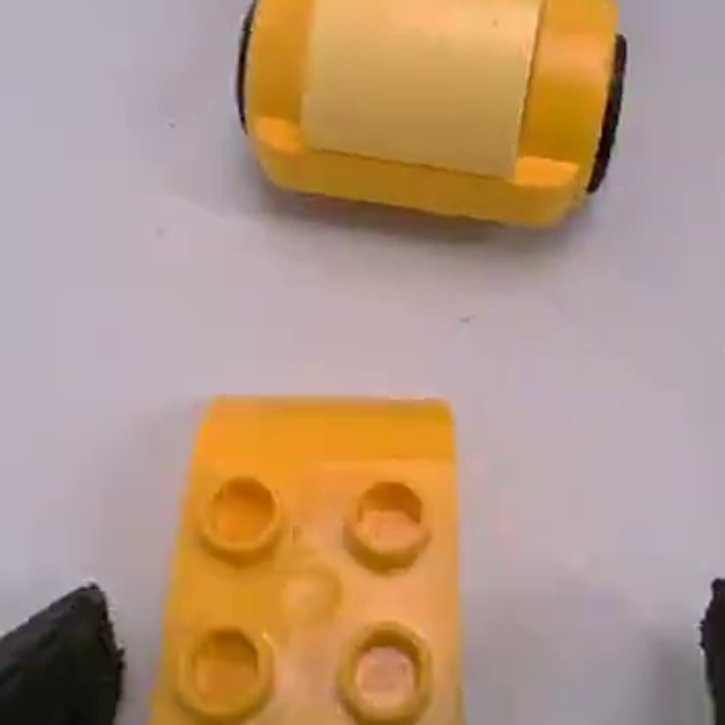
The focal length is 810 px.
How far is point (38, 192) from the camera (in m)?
0.142
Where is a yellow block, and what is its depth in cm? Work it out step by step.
Pixel: (305, 699)
Edges: (165, 610), (456, 610)
Apparent size = 456 - 165 = 291 px
Real size: about 3.0 cm
Depth = focal length * real size / apparent size = 810 * 3.0 / 291 = 8.4 cm
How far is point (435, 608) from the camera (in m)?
0.083
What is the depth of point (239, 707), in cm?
7.5
